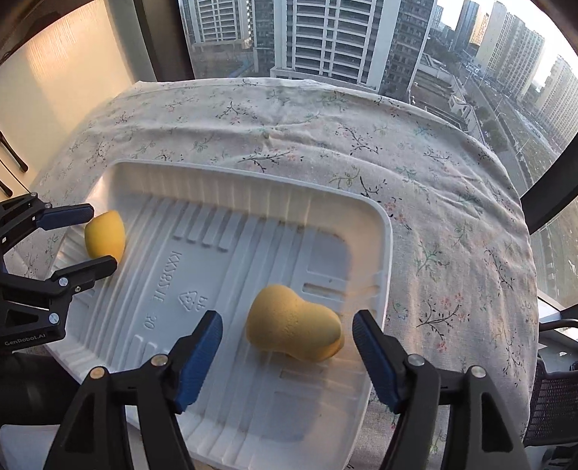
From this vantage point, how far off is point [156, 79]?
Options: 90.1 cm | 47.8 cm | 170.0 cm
47.8 cm
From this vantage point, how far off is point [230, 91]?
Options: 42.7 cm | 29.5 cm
29.5 cm
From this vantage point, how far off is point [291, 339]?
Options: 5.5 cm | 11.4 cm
11.4 cm
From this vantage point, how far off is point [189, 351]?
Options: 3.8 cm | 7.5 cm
7.5 cm
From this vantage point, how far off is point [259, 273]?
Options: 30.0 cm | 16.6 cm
16.6 cm
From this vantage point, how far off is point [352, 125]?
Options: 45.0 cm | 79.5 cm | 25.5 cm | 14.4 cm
25.5 cm
